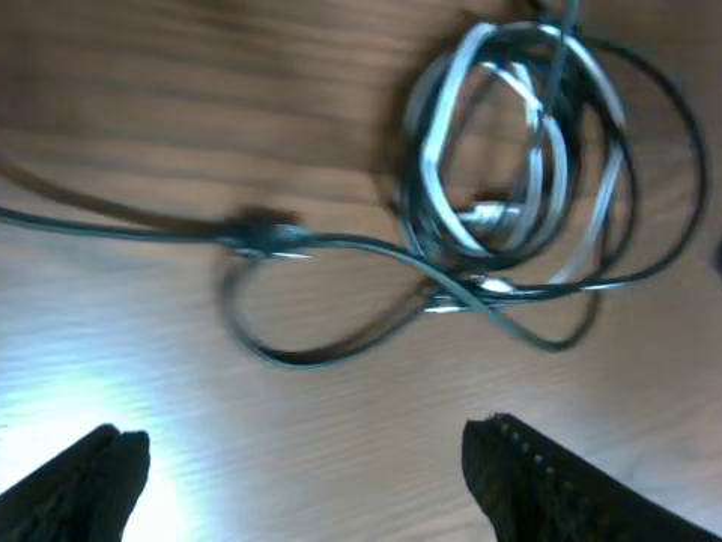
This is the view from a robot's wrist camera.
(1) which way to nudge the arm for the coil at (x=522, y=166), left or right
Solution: right
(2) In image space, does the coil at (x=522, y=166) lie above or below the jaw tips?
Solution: above
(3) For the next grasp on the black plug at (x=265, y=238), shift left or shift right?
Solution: left
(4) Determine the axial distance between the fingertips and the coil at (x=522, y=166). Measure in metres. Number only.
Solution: 0.187
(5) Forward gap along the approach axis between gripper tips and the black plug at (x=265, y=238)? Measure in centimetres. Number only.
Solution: 11.3
